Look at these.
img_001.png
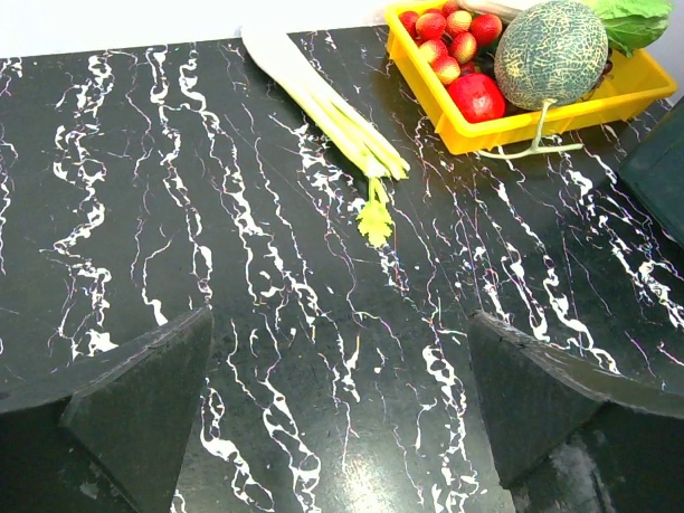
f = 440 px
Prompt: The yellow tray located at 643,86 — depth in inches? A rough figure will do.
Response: 25 inches, roughly.

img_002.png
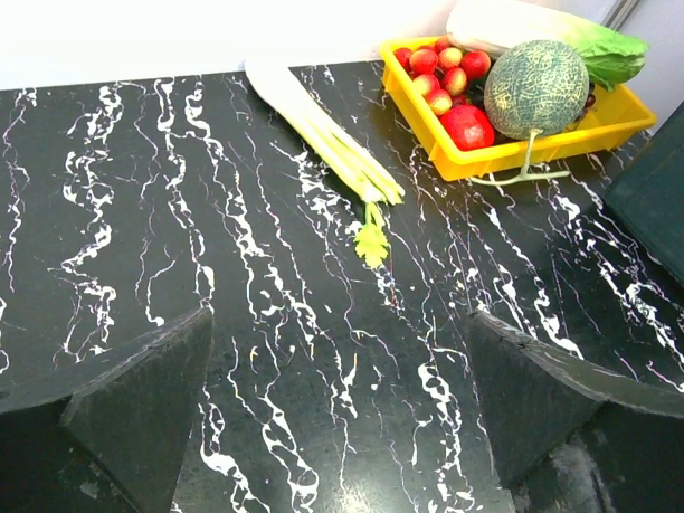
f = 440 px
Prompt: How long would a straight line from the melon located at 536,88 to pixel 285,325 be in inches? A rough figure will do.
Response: I get 15 inches.

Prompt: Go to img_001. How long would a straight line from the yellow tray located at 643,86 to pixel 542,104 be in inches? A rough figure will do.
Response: They're about 10 inches apart.

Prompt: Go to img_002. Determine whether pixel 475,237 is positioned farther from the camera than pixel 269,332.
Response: Yes.

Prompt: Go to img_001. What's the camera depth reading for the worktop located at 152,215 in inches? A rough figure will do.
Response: It's 18 inches away.

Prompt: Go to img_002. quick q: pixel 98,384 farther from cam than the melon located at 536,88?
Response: No.

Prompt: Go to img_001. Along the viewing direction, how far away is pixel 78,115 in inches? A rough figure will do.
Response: Depth: 20 inches.

